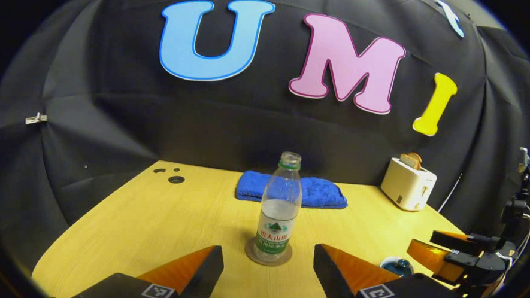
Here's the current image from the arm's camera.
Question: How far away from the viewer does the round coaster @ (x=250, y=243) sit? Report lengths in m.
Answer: Around 0.355 metres

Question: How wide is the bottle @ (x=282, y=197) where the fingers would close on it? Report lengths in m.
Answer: Around 0.057 metres

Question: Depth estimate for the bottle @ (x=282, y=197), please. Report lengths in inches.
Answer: Around 10.4 inches

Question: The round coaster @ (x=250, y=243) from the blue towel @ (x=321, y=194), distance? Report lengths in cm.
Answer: Around 28.8 centimetres

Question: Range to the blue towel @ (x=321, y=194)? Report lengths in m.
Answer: Around 0.552 metres

